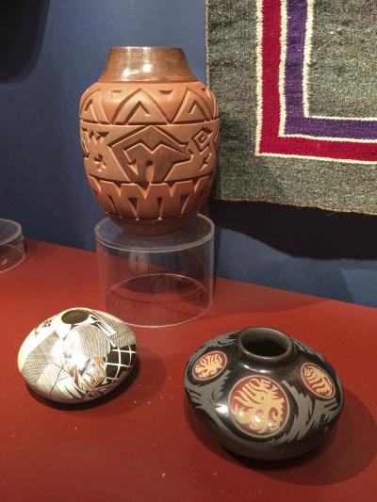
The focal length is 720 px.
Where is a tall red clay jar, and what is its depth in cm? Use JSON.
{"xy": [150, 139], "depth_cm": 85.0}
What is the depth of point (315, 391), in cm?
73.7
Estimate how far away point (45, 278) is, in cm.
113.3
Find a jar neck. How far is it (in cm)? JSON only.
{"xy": [147, 65], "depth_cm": 86.2}
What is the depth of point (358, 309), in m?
1.014
